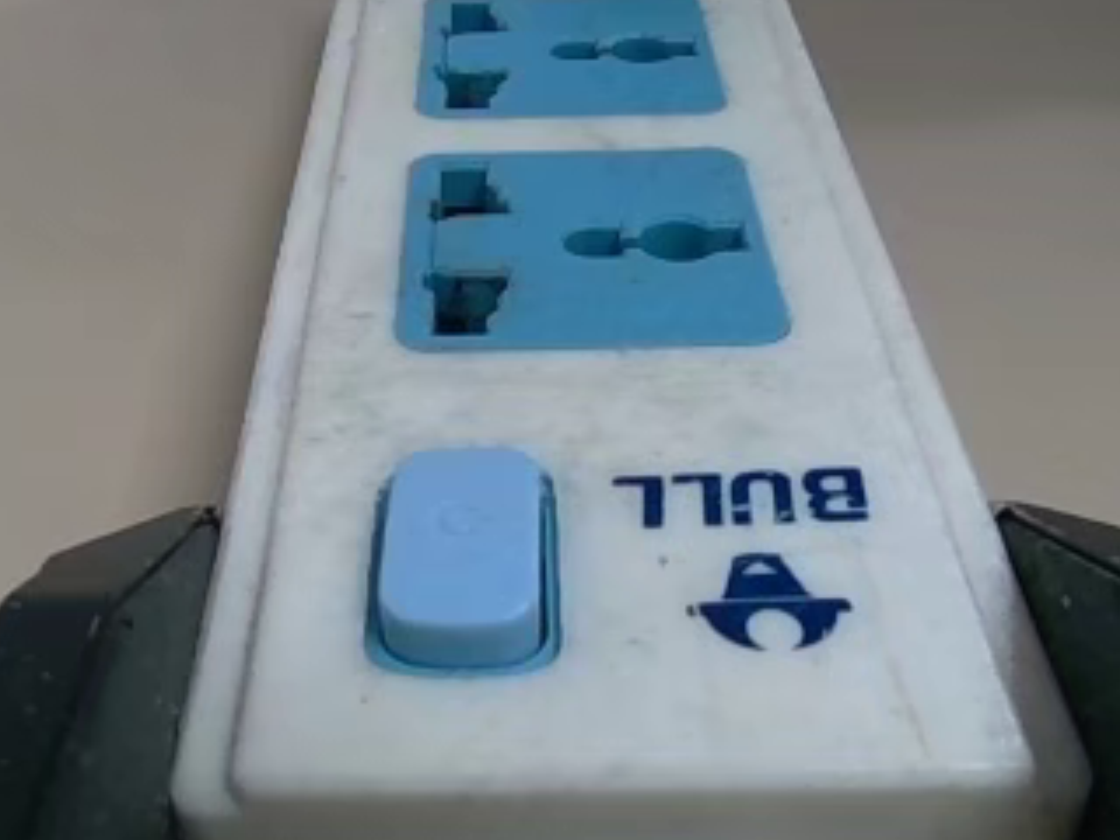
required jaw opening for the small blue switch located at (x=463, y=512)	1 cm
